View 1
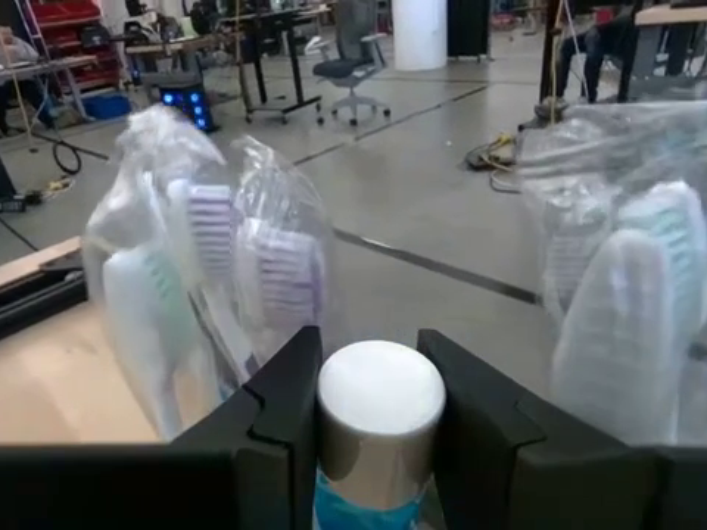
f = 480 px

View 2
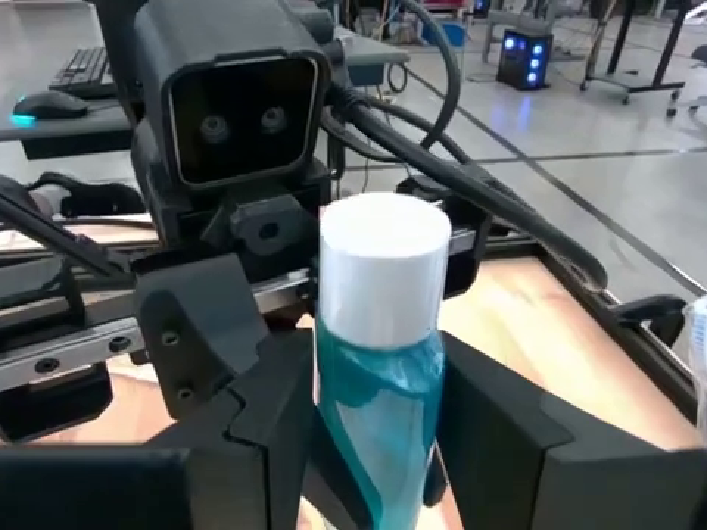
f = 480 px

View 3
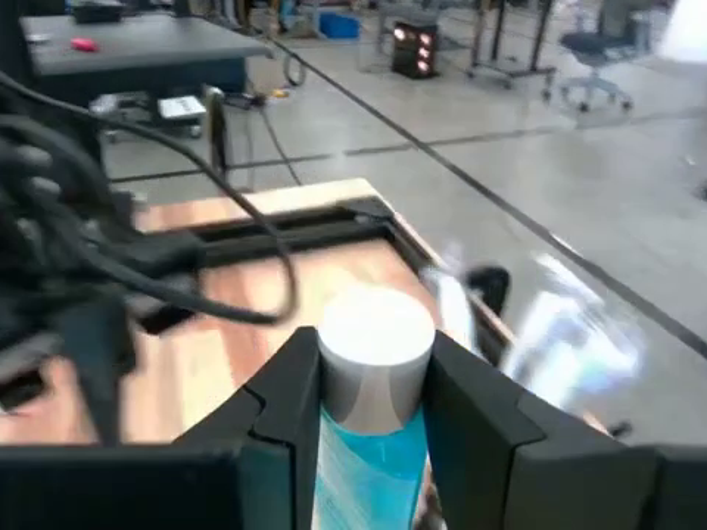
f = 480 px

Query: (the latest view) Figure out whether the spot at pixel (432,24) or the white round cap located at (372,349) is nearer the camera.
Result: The white round cap located at (372,349).
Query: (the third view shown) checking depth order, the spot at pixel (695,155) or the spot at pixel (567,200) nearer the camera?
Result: The spot at pixel (567,200).
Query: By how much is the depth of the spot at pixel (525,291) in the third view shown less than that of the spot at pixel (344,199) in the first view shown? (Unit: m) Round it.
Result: 0.9 m.
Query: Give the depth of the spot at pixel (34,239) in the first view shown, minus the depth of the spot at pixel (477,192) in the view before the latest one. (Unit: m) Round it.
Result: 2.6 m.
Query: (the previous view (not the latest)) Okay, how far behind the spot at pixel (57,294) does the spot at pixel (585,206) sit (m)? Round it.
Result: 2.5 m.
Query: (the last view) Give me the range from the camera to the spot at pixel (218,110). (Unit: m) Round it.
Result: 1.3 m.
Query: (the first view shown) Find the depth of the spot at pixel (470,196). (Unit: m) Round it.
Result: 2.7 m.
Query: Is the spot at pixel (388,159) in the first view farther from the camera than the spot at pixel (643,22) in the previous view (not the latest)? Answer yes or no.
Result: No.
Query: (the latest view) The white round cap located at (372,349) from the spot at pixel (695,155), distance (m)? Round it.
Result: 4.0 m.
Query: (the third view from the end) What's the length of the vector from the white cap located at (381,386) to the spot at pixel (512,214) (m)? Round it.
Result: 2.5 m.
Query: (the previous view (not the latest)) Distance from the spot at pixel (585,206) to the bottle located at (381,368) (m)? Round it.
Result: 2.9 m.
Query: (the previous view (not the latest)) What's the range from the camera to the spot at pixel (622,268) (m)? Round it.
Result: 2.2 m.
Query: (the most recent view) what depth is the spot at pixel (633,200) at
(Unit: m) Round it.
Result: 2.7 m.
